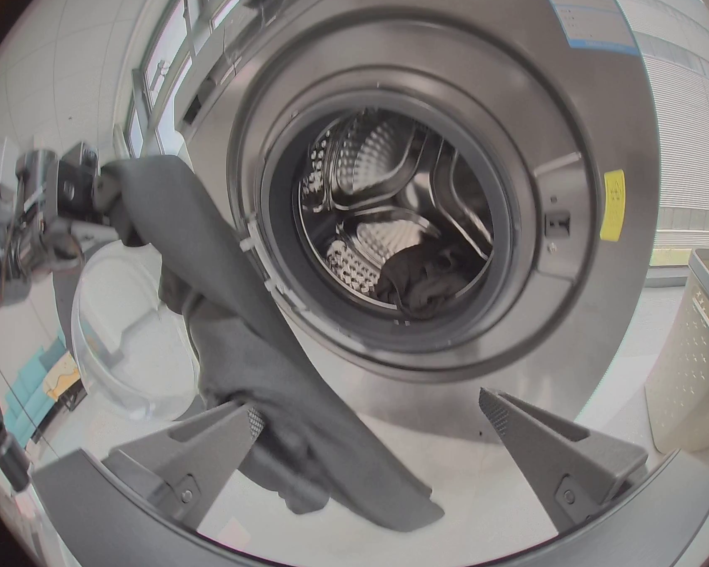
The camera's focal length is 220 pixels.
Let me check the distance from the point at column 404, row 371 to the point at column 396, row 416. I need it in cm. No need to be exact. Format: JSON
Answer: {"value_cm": 16}
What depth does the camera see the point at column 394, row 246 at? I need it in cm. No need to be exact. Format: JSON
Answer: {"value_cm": 55}
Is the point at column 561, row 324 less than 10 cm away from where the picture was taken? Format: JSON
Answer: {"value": false}
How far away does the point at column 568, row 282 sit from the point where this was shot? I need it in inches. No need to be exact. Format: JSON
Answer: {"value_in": 6}
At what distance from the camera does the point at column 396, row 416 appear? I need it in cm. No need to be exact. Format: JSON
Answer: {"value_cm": 41}
